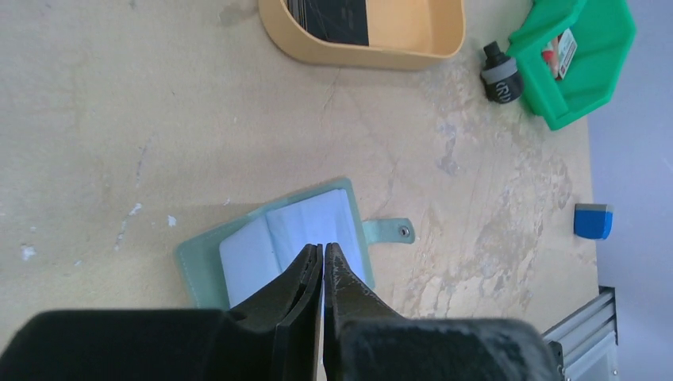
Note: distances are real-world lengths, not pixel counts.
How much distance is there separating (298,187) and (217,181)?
6.2cm

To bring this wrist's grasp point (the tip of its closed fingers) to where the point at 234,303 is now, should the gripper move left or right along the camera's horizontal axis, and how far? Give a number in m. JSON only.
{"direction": "left", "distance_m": 0.065}

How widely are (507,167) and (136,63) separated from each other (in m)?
0.40

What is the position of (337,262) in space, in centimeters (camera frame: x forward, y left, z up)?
(11.5, 0.1, -2.3)

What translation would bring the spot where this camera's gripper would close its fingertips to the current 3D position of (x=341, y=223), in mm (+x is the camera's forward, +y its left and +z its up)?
(133, -8, 1)

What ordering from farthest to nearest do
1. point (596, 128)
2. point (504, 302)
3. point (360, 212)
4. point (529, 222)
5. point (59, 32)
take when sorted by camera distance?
1. point (596, 128)
2. point (529, 222)
3. point (504, 302)
4. point (360, 212)
5. point (59, 32)

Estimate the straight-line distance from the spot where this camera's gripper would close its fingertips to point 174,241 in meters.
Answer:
0.12

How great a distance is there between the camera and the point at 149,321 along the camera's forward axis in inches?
1.26

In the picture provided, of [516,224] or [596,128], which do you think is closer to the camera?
[516,224]

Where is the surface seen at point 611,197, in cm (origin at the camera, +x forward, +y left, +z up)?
(55.3, -44.3, -0.6)

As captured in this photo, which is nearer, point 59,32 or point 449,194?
point 59,32

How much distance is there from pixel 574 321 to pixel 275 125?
1.763 feet

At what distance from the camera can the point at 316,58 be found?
0.846 feet

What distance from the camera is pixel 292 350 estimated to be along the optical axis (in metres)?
0.06

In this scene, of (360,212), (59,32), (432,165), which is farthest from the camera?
(432,165)

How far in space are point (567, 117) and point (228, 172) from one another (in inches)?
16.21

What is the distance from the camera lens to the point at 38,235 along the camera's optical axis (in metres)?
0.18

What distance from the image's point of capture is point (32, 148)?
0.599ft

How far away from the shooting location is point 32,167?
183 mm

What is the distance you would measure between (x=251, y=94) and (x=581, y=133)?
1.750 feet

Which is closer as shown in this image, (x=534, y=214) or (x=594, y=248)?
(x=534, y=214)

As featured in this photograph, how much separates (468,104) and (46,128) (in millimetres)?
371

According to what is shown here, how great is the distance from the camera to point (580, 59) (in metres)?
0.48

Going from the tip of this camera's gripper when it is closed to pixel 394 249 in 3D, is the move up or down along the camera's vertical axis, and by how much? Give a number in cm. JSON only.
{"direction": "down", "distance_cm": 2.8}

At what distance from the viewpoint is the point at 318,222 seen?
26.8 centimetres

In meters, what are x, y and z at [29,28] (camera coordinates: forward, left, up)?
(0.183, 0.168, 0.089)

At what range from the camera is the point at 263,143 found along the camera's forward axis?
0.25 meters
